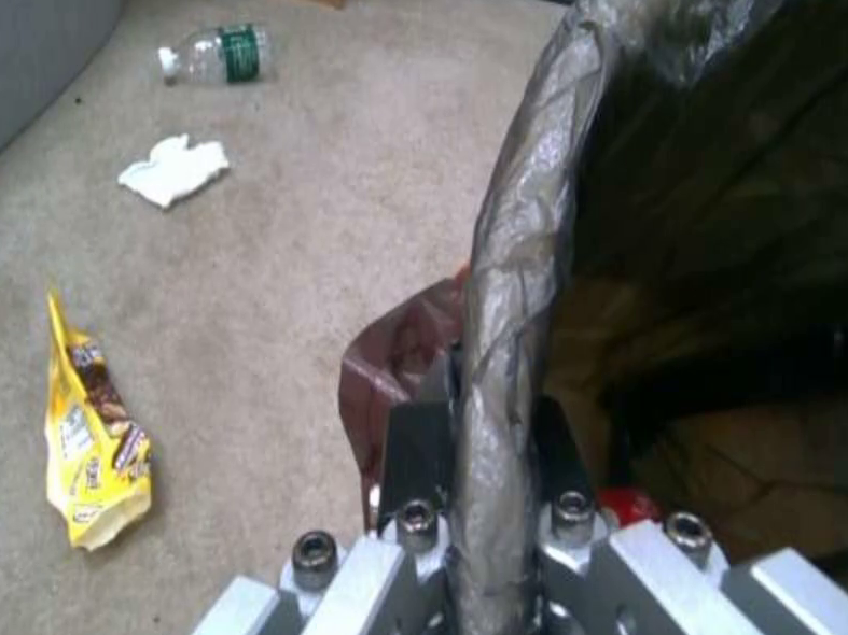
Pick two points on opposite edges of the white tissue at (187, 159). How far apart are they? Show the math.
True span ≈ 11.9 cm
Edge pixels: (138, 192), (215, 141)
Span in the image = √((215 − 138)² + (192 − 141)²) = 92 px
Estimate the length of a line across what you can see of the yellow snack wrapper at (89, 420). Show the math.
True span ≈ 7.2 cm
Edge pixels: (45, 420), (131, 420)
Span in the image = 131 − 45 = 86 px
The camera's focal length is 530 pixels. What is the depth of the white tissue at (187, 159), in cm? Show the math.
Distance = focal length × true span ÷ span in the image = 530 × 11.9 ÷ 92 = 68.6 cm
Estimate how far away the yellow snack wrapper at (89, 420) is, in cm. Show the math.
Distance = focal length × true span ÷ span in the image = 530 × 7.2 ÷ 86 = 44.4 cm
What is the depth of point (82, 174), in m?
0.651
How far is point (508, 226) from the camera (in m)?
0.108
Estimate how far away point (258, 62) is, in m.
0.855
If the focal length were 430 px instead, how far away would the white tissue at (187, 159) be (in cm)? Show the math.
Distance = focal length × true span ÷ span in the image = 430 × 11.9 ÷ 92 = 55.6 cm
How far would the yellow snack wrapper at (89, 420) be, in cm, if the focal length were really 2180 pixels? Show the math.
Distance = focal length × true span ÷ span in the image = 2180 × 7.2 ÷ 86 = 182.5 cm
